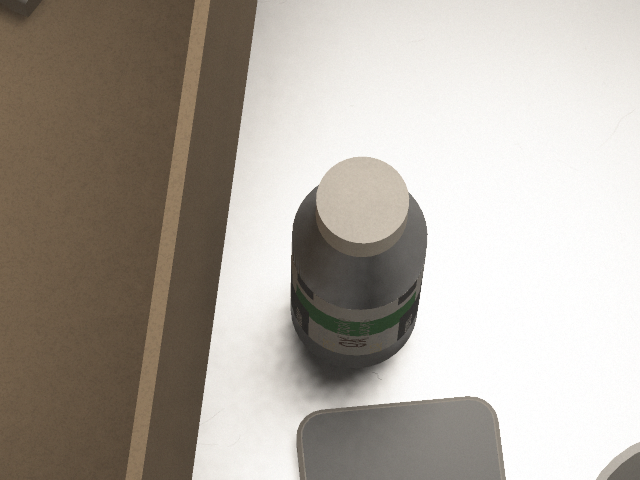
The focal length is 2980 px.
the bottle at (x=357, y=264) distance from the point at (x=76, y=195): 14.3 cm
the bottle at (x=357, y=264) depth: 97.2 cm
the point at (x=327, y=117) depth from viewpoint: 108.7 cm
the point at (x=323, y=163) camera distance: 108.0 cm
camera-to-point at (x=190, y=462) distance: 102.0 cm
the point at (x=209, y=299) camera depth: 102.1 cm
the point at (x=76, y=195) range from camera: 107.2 cm
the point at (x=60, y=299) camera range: 105.8 cm
